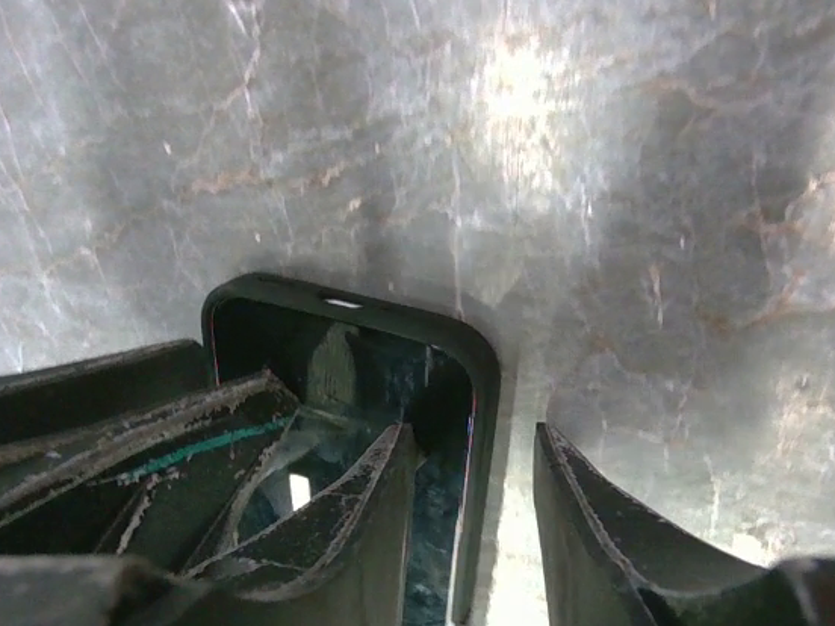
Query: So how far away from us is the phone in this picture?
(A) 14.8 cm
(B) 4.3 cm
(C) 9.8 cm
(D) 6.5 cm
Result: (A) 14.8 cm
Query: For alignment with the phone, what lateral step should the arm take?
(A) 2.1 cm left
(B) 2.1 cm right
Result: (A) 2.1 cm left
